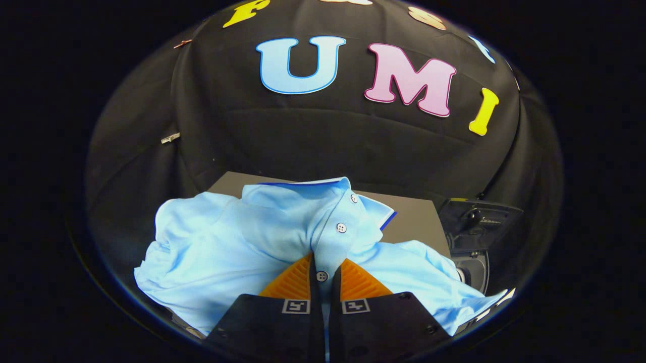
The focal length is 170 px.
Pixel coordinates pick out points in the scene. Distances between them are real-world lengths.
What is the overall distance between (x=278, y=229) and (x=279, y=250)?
0.076 feet

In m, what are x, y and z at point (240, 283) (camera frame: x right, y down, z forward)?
(-0.072, 0.092, 0.103)

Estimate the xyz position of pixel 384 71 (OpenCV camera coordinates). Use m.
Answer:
(0.210, -0.490, 0.422)

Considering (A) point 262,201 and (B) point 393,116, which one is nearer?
(A) point 262,201

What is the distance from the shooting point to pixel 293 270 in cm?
10.3

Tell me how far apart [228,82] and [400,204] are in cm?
77.2

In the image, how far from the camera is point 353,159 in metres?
0.709

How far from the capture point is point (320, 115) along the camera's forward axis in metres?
0.578

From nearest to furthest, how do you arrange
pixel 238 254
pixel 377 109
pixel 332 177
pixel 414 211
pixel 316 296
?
pixel 316 296
pixel 238 254
pixel 414 211
pixel 377 109
pixel 332 177

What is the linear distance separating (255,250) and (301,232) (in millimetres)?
50

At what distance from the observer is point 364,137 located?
2.074 ft

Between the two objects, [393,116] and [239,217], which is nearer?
[239,217]

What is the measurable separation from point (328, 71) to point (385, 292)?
665 mm

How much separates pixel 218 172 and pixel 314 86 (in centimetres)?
74.3

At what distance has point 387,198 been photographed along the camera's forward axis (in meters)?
0.253

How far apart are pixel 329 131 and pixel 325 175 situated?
0.807 ft

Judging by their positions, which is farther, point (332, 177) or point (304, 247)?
point (332, 177)

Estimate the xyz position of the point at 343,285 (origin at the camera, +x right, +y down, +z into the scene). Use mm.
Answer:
(11, 70, 86)

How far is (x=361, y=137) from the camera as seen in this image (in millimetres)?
635

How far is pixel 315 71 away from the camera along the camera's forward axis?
1.464 feet

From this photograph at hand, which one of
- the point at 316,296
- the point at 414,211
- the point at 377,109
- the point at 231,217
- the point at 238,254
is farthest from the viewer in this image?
the point at 377,109

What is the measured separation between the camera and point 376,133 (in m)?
0.614

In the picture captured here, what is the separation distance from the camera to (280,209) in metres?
0.168
